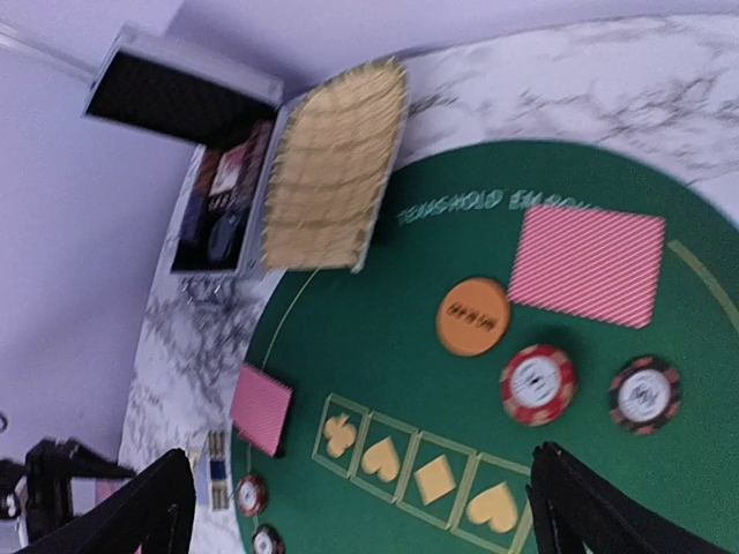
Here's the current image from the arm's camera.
(1) If the gripper's shell got scuffed by the orange disc, which side, right or left in the camera's view, would the scuff least likely be on?
Solution: left
(2) If air were blown at the chip at (539, 380) from the photo's middle outward, which way would the chip at (539, 380) be pushed, right or left?
Solution: right
(3) If the wrist camera were remounted upside down, on which side of the gripper would the orange disc show up in its photos, left or right?
Solution: left
